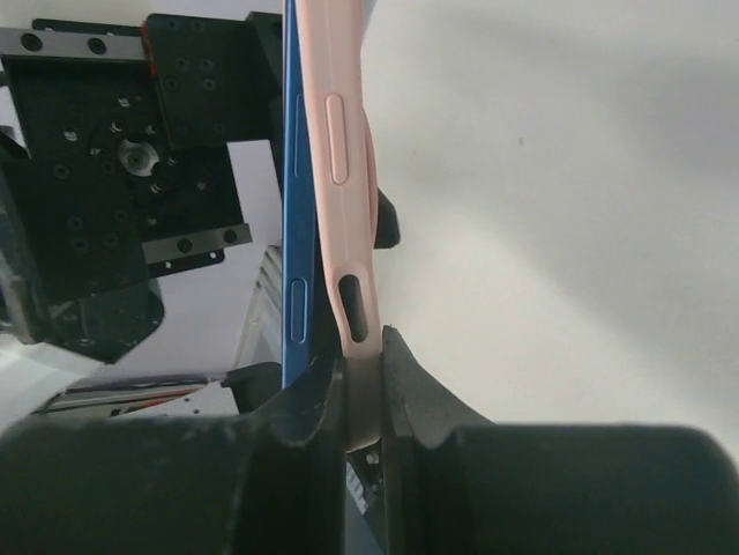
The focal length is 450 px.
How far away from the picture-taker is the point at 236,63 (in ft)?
0.619

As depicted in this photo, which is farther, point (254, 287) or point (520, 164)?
point (254, 287)

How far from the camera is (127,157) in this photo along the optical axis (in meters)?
0.168

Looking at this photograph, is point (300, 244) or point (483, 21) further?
point (483, 21)

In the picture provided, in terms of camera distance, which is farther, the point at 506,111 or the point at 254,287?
the point at 254,287

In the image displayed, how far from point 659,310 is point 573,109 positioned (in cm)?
16.1

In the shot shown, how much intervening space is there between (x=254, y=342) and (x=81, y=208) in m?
0.640

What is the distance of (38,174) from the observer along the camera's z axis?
0.481 ft

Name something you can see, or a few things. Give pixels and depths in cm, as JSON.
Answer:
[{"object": "case", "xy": [341, 174], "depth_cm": 11.1}]

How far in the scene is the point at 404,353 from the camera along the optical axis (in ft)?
0.381

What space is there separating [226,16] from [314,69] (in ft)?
1.750

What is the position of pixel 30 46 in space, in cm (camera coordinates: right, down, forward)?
(-11.2, -7.5, 14.9)

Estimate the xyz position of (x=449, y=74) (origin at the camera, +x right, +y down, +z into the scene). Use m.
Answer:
(0.079, -0.194, 0.438)

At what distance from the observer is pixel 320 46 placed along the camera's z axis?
0.102 metres

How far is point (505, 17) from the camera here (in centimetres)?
39.0

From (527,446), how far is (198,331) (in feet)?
2.684

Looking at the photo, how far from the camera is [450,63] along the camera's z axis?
43.8 centimetres

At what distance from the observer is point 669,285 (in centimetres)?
29.0
